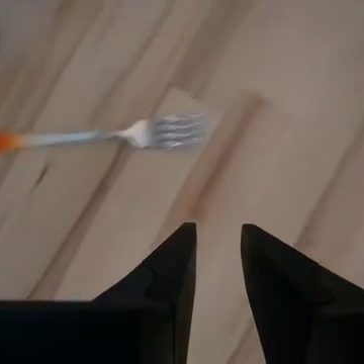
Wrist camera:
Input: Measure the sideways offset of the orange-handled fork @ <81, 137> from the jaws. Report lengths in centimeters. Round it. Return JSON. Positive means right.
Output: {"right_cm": -9}
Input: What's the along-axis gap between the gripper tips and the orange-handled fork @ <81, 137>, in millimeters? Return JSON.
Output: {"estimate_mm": 130}
